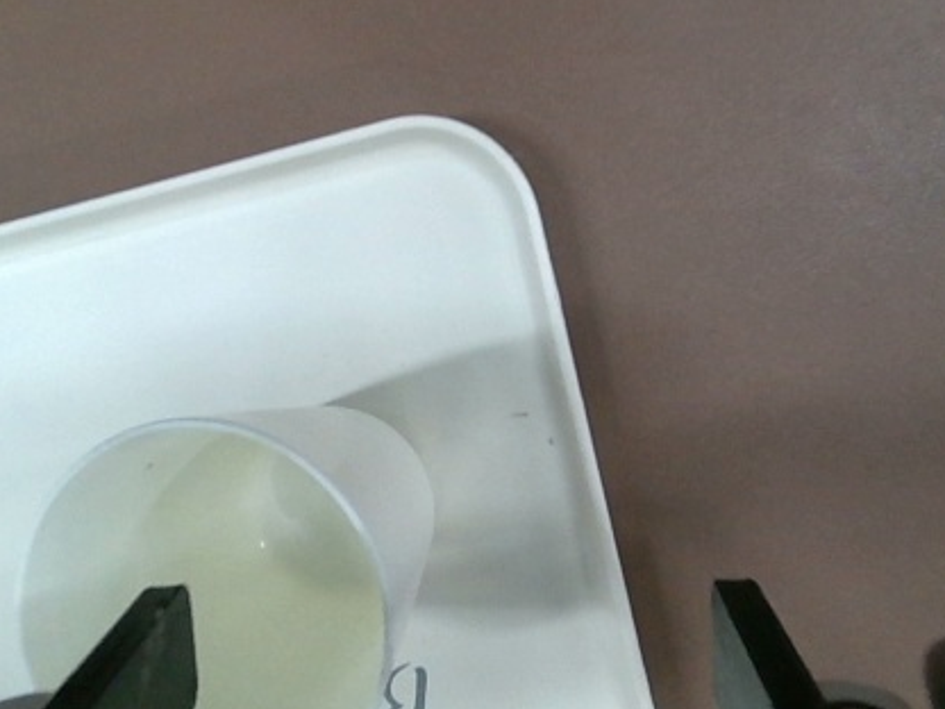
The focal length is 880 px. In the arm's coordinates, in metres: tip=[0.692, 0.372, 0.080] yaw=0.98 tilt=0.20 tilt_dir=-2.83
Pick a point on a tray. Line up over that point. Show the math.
Tray: pixel (364, 267)
Going straight down, the gripper lands at: (514, 494)
Error right in the picture ≈ -0.042 m
Error up in the picture ≈ 0.064 m
Picture right, in the arm's axes = (cos(yaw), sin(yaw)) = (cos(0.98), sin(0.98)) = (0.557, 0.830)
Picture up, in the arm's axes = (-sin(yaw), cos(yaw)) = (-0.830, 0.557)
Move = error right × picture right + error up × picture up = -0.042 × (0.557, 0.830) + 0.064 × (-0.830, 0.557) = (-0.077, 0.001) m
New position = tip + move = (0.692, 0.372) + (-0.077, 0.001) = (0.615, 0.373) m
Distance to move = √((-0.077)² + 0.001²) = 0.077 m
Lined up before the move (within 0.02 m)? 0.077 ≥ 0.02, so no
